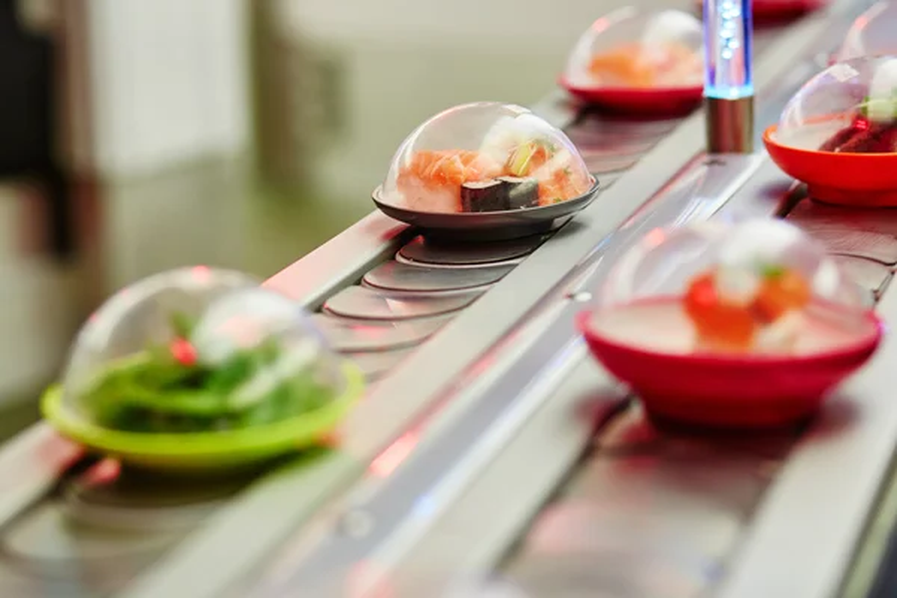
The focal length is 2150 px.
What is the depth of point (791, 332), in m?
1.052
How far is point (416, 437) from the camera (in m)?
1.054
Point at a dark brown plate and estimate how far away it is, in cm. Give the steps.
Pixel: (489, 219)
Edge pixels: (384, 213), (597, 195)
Size in pixels = sqrt((597 - 384)^2 + (213 - 195)^2) = 214 px
Actual size ≈ 13.5 cm
Distance = focal length * actual size / size in pixels = 2150 * 13.5 / 214 = 135.6 cm
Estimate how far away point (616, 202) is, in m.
1.456
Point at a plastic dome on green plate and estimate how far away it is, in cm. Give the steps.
Pixel: (201, 374)
Edge pixels: (45, 395), (359, 371)
Size in pixels = sqrt((359 - 45)^2 + (395 - 371)^2) = 315 px
Actual size ≈ 15.2 cm
Distance = focal length * actual size / size in pixels = 2150 * 15.2 / 315 = 103.7 cm
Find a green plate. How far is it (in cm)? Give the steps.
Pixel: (205, 443)
Edge pixels: (59, 431), (337, 425)
Size in pixels = sqrt((337 - 59)^2 + (431 - 425)^2) = 278 px
Actual size ≈ 13.1 cm
Distance = focal length * actual size / size in pixels = 2150 * 13.1 / 278 = 101.3 cm
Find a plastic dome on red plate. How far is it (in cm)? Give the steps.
Pixel: (730, 325)
Edge pixels: (580, 319), (879, 328)
Size in pixels = sqrt((879 - 580)^2 + (328 - 319)^2) = 299 px
Actual size ≈ 14.8 cm
Distance = focal length * actual size / size in pixels = 2150 * 14.8 / 299 = 106.4 cm
